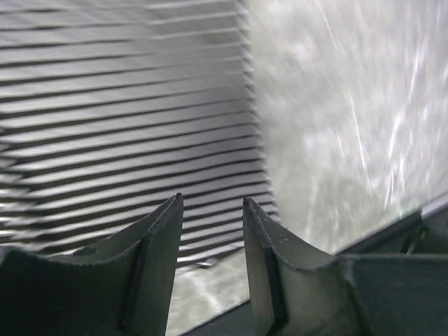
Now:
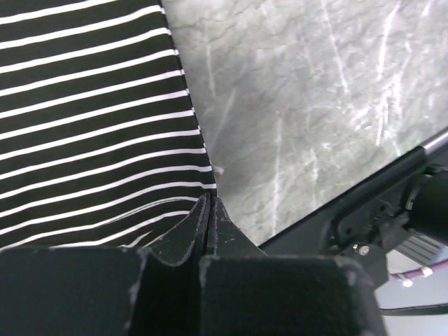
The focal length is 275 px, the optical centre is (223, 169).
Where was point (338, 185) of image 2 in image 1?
[353, 236]
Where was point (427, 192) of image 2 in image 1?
[422, 247]
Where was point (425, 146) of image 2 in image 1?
[421, 210]
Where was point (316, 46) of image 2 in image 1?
[345, 136]
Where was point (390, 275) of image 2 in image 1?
hidden
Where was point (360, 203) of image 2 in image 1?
[369, 251]
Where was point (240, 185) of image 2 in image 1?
hidden
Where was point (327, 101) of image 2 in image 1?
[350, 173]
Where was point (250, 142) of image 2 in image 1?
[293, 200]
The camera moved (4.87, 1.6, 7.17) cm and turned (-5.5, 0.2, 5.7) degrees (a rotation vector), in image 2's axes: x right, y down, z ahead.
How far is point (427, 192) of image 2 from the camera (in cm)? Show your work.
Same point in image 1: (422, 247)
Lens distortion: small
With the camera's turn undone = (422, 247) rotated by (5.5, -0.2, -5.7) degrees = (422, 200)
Disparity in y = 200 - 192 = 8 px, too small to triangulate
Depth ~ 23.6 cm
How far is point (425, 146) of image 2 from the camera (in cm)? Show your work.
Same point in image 1: (421, 210)
Lens distortion: small
With the camera's turn undone = (421, 210) rotated by (5.5, -0.2, -5.7) degrees = (420, 164)
Disparity in y = 164 - 146 = 18 px
Pixels from centre = 164 - 169 = -5 px
Depth = (focal length * move down - pixels from centre * move ahead) / disparity = (275 * 1.6 - (-5) * 7.17) / 18 = (440 - (-35.85)) / 18 = 475.85 / 18 = 26.4 cm
